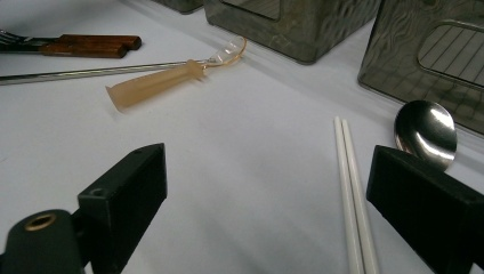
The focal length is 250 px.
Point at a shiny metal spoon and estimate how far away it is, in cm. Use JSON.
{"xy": [426, 134], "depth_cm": 15.0}
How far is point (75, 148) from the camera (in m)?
0.181
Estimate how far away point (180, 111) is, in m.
0.198
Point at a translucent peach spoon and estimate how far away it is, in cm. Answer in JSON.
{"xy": [131, 91], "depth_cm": 20.0}
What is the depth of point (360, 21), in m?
0.249
